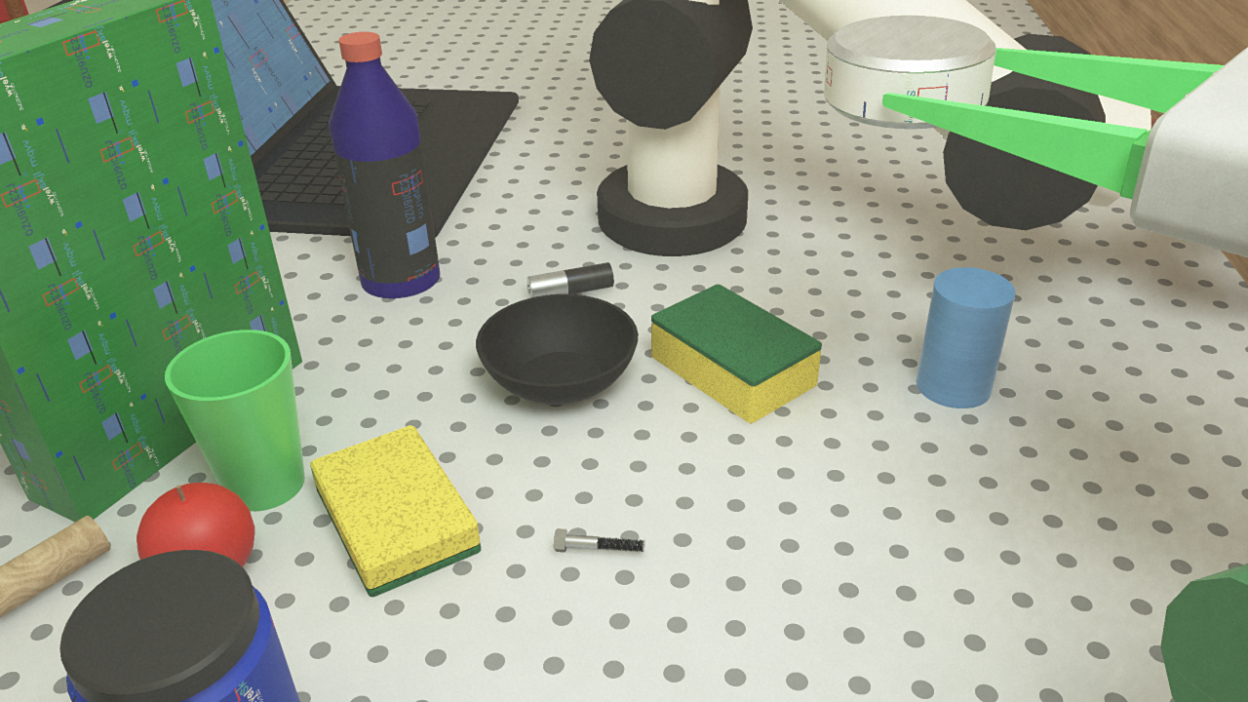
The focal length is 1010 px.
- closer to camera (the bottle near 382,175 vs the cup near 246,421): cup
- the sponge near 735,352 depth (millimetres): 705
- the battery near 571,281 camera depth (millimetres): 831
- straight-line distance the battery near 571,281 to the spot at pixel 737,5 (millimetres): 270
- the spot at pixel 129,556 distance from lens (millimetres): 612
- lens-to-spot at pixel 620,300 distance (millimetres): 836
